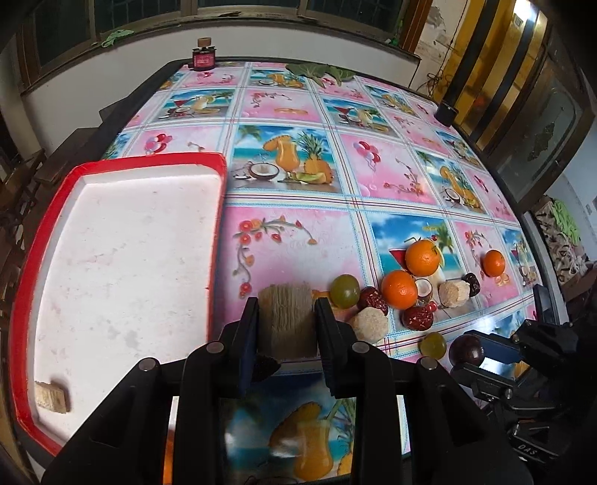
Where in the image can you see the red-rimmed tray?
(214, 224)

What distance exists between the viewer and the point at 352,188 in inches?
9.85

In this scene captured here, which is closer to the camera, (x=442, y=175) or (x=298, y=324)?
(x=298, y=324)

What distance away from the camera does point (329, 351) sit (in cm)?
8.0

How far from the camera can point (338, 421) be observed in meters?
0.128

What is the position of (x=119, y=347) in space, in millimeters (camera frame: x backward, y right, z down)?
(-128, -128, 78)

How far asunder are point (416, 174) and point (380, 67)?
4.179 feet

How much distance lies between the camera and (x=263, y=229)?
0.205 meters

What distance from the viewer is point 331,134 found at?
30.5 cm

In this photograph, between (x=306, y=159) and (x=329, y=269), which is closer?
(x=329, y=269)

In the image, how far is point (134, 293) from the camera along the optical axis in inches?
5.97

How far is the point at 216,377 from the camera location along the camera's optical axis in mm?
68

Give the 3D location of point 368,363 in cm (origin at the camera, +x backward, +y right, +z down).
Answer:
(-6.8, 2.8, 4.1)

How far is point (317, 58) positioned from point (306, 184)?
4.061ft

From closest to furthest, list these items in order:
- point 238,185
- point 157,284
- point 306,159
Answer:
point 157,284, point 238,185, point 306,159

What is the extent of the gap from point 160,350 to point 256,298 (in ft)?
0.304

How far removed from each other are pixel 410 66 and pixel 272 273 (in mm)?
1630

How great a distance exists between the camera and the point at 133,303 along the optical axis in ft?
0.484
